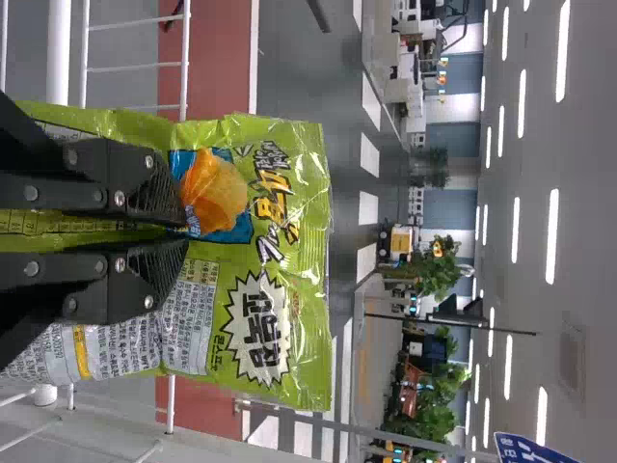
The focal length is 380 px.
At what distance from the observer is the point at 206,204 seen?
157 mm

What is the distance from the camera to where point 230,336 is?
0.514 ft

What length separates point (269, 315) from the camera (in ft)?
0.52

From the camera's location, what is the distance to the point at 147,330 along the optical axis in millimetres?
156

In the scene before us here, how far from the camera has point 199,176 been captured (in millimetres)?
158

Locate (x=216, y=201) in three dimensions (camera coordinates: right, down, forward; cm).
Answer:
(-4.0, -1.2, 15.8)

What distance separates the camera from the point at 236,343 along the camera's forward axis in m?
0.15

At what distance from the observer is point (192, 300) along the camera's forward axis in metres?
0.16

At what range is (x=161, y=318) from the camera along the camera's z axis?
0.16 metres

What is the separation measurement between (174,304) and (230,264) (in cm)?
2.9

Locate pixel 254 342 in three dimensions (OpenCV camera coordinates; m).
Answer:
(-0.024, 0.047, 0.156)

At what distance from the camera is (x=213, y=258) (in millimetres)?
162

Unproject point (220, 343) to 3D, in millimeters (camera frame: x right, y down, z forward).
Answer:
(-38, 47, 156)
